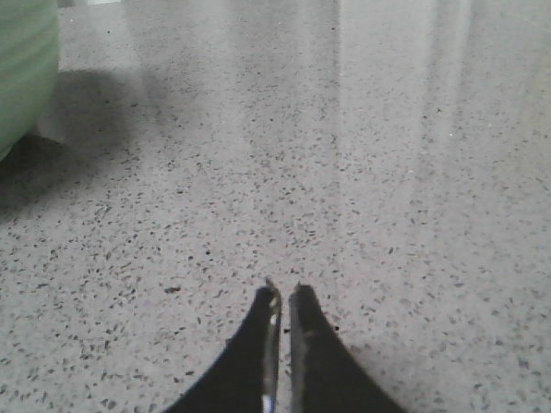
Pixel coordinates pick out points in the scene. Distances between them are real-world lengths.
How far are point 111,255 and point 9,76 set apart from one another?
98mm

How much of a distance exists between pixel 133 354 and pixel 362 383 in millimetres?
107

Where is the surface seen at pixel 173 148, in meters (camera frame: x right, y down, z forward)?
(-0.060, -0.034, 0.267)

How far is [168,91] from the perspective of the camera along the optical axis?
13.17 inches

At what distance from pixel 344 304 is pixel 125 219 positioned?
0.370ft

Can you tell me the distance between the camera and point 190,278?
0.183 meters

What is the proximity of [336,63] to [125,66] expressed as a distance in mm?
176

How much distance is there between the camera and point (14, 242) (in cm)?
21.0

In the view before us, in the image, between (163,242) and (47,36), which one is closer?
(163,242)

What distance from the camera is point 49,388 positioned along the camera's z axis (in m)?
0.150

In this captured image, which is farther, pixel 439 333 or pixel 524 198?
pixel 524 198

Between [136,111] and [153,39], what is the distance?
158 mm

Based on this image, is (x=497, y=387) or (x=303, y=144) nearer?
(x=497, y=387)

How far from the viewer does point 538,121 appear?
0.850 feet

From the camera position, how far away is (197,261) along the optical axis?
190mm

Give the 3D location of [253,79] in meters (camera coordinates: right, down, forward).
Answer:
(-0.017, -0.096, 0.340)

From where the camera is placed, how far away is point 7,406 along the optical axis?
146 millimetres

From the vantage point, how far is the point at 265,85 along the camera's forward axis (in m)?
0.331

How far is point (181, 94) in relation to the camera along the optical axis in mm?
328

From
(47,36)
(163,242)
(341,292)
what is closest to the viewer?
(341,292)

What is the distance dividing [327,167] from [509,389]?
0.134 m

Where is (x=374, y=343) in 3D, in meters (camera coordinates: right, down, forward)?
(0.033, 0.046, 0.153)

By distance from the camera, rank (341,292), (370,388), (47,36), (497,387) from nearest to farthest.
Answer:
(370,388) → (497,387) → (341,292) → (47,36)
